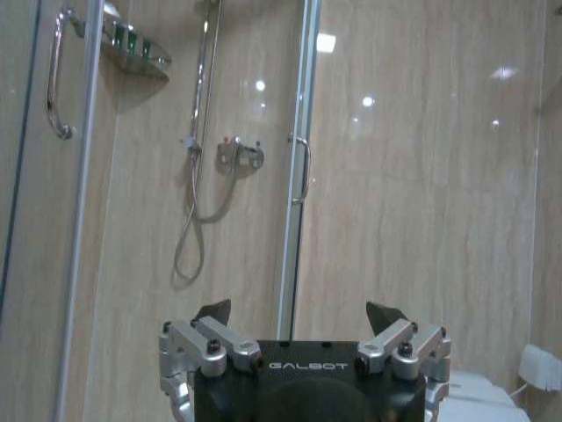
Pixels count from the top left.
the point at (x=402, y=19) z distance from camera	4.2 ft
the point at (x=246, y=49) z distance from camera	4.2 ft
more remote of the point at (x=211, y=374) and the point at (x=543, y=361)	the point at (x=543, y=361)
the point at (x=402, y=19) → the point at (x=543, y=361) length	3.9 ft
